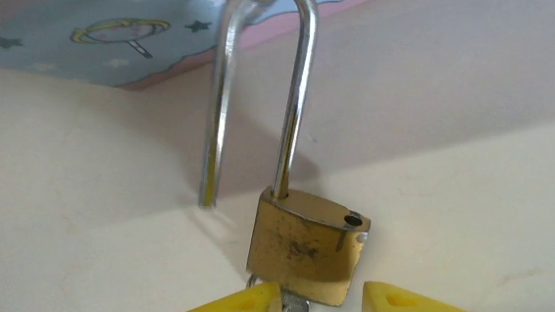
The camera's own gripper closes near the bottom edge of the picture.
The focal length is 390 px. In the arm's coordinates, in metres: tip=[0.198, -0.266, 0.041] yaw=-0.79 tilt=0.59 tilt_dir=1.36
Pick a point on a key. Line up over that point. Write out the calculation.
Key: at (292, 308)
Where the gripper would land: (333, 288)
Offset right in the picture ≈ -0.017 m
Offset up in the picture ≈ -0.011 m
Picture right, in the arm's axes = (cos(yaw), sin(yaw)) = (cos(-0.79), sin(-0.79)) = (0.704, -0.710)
Picture up, in the arm's axes = (-sin(yaw), cos(yaw)) = (0.710, 0.704)
Move = offset right * picture right + offset up * picture up = -0.017 * (0.704, -0.710) + (-0.011) * (0.710, 0.704) = (-0.020, 0.004) m
Goal = tip + move = (0.198, -0.266) + (-0.020, 0.004) = (0.178, -0.262) m
Distance to move = sqrt((-0.020)^2 + 0.004^2) = 0.02040 m
Lined up before the move (within 0.02 m)? 0.02040 >= 0.02, so no
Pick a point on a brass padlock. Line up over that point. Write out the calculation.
Brass padlock: at (309, 252)
Where the gripper would land: (333, 288)
Offset right in the picture ≈ -0.006 m
Offset up in the picture ≈ 0.010 m
Picture right, in the arm's axes = (cos(yaw), sin(yaw)) = (cos(-0.79), sin(-0.79)) = (0.704, -0.710)
Picture up, in the arm's axes = (-sin(yaw), cos(yaw)) = (0.710, 0.704)
Move = offset right * picture right + offset up * picture up = -0.006 * (0.704, -0.710) + 0.010 * (0.710, 0.704) = (0.003, 0.011) m
Goal = tip + move = (0.198, -0.266) + (0.003, 0.011) = (0.201, -0.255) m
Distance to move = sqrt(0.003^2 + 0.011^2) = 0.011 m
Lined up before the move (within 0.02 m)? 0.011 < 0.02, so yes
